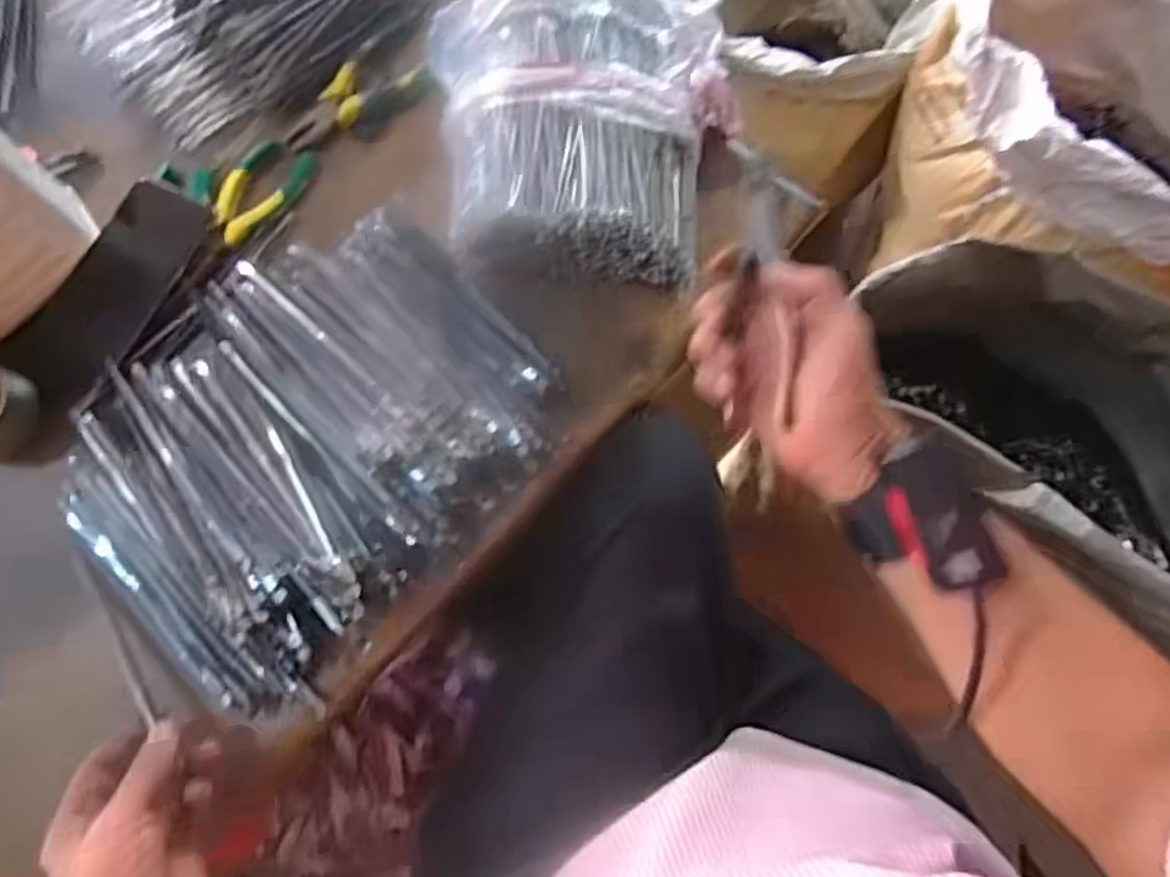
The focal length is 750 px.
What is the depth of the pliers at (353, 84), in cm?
62.7
